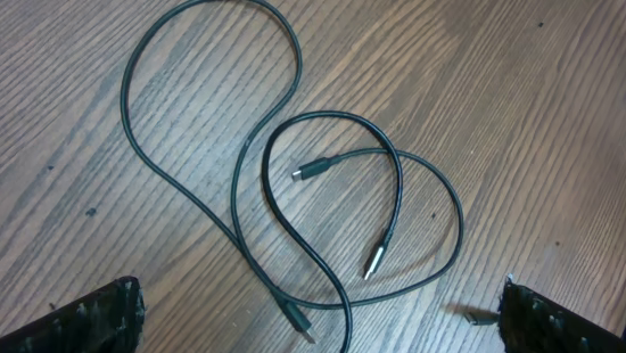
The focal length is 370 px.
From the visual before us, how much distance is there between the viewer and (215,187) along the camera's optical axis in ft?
0.907

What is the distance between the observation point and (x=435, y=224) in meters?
0.312

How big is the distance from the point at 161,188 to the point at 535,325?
247 millimetres

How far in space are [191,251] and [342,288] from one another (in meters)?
0.113

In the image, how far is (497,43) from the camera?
34.6 cm

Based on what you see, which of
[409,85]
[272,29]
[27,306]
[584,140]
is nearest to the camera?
[27,306]

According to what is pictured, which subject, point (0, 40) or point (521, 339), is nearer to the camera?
point (521, 339)

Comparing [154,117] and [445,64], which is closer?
[154,117]

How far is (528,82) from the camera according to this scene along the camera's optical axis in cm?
34.9

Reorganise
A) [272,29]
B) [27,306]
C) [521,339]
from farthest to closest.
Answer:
1. [272,29]
2. [27,306]
3. [521,339]

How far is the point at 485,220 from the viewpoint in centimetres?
32.3

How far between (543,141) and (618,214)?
0.111 m

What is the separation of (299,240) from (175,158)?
109mm

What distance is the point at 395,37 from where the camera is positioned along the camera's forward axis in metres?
0.323

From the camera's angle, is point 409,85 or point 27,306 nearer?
point 27,306

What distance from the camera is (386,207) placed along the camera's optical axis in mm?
304

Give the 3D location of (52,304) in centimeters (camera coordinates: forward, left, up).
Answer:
(24.7, 16.9, -8.3)

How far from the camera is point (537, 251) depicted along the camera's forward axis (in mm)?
331

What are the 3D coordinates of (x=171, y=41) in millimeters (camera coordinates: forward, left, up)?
(281, 107, 102)

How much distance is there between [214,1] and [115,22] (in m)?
0.074

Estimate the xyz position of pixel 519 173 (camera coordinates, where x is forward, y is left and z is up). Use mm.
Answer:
(335, -192, 3)

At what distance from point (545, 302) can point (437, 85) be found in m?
0.278

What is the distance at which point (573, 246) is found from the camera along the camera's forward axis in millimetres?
340
